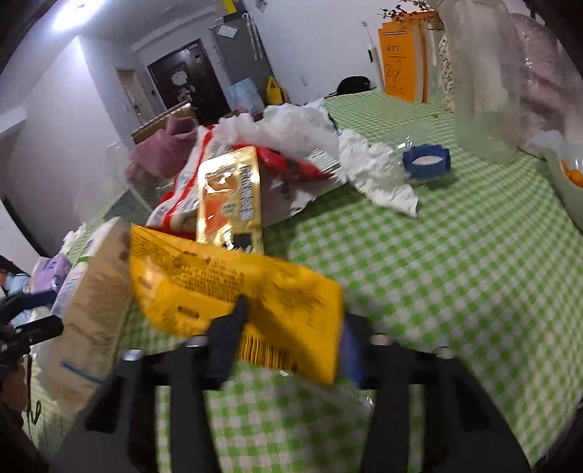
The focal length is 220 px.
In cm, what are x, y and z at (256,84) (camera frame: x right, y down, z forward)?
(-43.4, -202.1, 235.2)

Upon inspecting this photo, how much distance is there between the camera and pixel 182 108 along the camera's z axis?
97.5 centimetres

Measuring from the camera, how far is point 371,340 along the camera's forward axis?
7.7 cm

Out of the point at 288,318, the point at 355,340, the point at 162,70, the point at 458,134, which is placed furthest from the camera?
the point at 162,70

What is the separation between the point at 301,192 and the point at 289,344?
0.142m

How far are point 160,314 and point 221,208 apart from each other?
98mm

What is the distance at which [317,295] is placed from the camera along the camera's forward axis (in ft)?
0.336

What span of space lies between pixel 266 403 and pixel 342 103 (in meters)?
0.621

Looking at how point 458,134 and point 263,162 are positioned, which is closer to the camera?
point 263,162

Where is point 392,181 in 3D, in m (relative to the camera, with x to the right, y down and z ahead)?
(0.088, -0.051, 0.174)

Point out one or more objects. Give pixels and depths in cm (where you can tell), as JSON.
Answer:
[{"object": "yellow bag", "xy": [233, 287], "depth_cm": 11.8}, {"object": "gold sachet", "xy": [230, 196], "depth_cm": 18.0}, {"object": "blue bottle cap", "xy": [426, 159], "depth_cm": 18.3}, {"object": "glass vase", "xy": [481, 80]}]

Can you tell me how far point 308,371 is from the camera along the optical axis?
10.3 centimetres

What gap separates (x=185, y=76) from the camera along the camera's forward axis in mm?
3192

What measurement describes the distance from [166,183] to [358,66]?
0.984 m

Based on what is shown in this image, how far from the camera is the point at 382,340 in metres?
0.076

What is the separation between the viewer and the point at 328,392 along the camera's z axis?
4.12 inches

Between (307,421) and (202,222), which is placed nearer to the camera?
(307,421)

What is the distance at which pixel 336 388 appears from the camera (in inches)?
4.14
